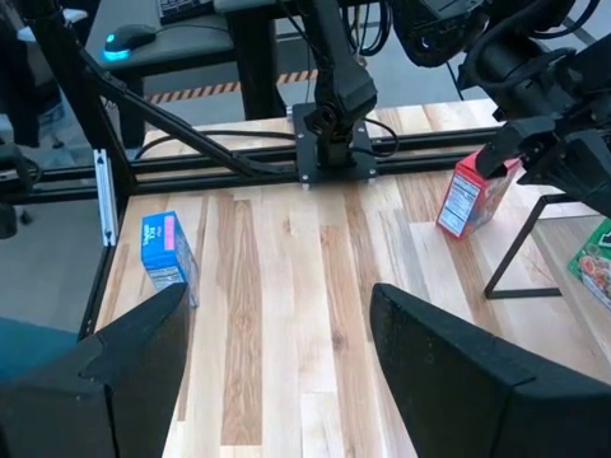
Operator: Which way is the green cereal box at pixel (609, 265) from the fingertips, left or right, and how far? I need it in centimetres.
Robot: Right by 29 cm
Operator: How far does the TCP still need to travel forward to reach the level of the green cereal box? I need it in centimetres.
Robot: Approx. 21 cm
